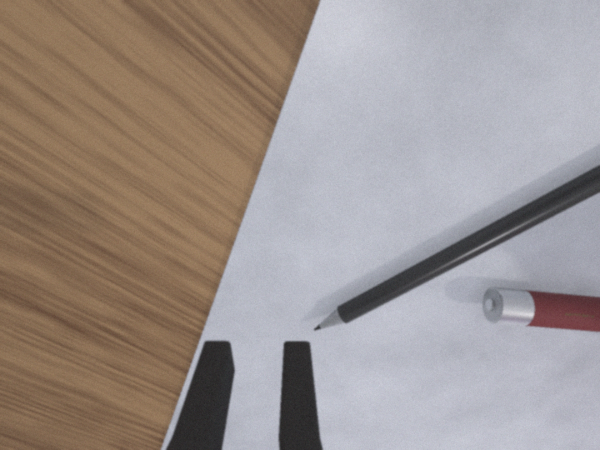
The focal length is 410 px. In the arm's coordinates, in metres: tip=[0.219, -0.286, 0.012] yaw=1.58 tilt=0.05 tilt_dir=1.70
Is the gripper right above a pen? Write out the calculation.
Pen: at (469, 247)
Where the gripper would land: (264, 248)
Offset right in the image ≈ 0.074 m
Offset up in the image ≈ 0.003 m
Image right, in the arm's axes = (cos(yaw), sin(yaw)) = (cos(1.58), sin(1.58)) = (-0.009, 1.000)
Image up, in the arm's axes = (-sin(yaw), cos(yaw)) = (-1.000, -0.009)
Move = offset right × image right + offset up × image up = 0.074 × (-0.009, 1.000) + 0.003 × (-1.000, -0.009) = (-0.004, 0.074) m
Goal = tip + move = (0.219, -0.286) + (-0.004, 0.074) = (0.215, -0.212) m
Distance to move = √((-0.004)² + 0.074²) = 0.074 m
Lined up (within 0.02 m)? 0.074 ≥ 0.02, so no
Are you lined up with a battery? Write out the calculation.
Battery: at (542, 309)
Where the gripper would land: (264, 248)
Offset right in the image ≈ 0.106 m
Offset up in the image ≈ -0.024 m
Image right, in the arm's axes = (cos(yaw), sin(yaw)) = (cos(1.58), sin(1.58)) = (-0.009, 1.000)
Image up, in the arm's axes = (-sin(yaw), cos(yaw)) = (-1.000, -0.009)
Move = offset right × image right + offset up × image up = 0.106 × (-0.009, 1.000) + (-0.024) × (-1.000, -0.009) = (0.023, 0.106) m
Goal = tip + move = (0.219, -0.286) + (0.023, 0.106) = (0.242, -0.180) m
Distance to move = √(0.023² + 0.106²) = 0.108 m
Lined up (within 0.02 m)? 0.108 ≥ 0.02, so no
